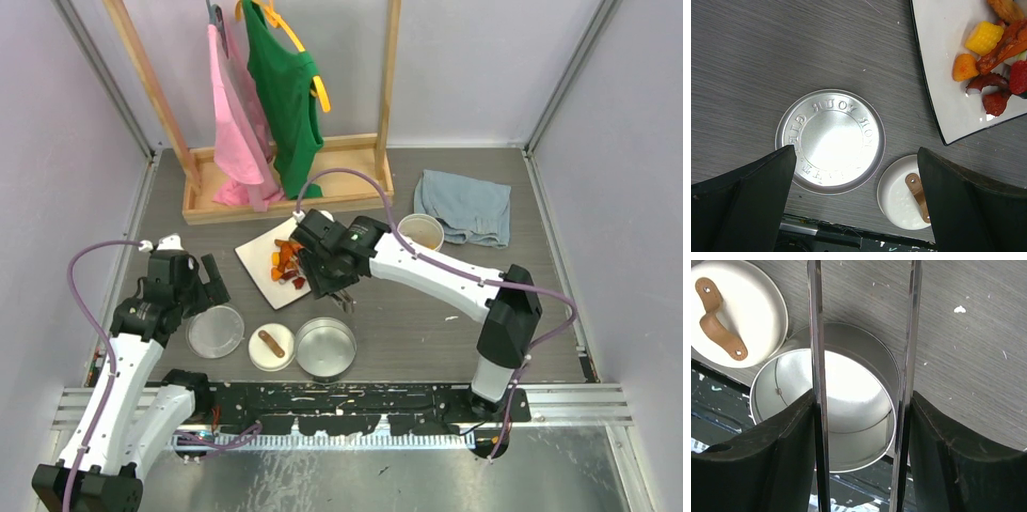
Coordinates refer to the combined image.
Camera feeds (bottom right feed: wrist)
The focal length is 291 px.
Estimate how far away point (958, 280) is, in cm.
25.7
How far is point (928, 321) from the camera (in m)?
0.28
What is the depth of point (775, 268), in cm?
27.0
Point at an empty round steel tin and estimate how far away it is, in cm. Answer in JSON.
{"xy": [853, 380], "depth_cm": 31.3}
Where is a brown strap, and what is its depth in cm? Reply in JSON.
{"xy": [714, 325], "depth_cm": 25.6}
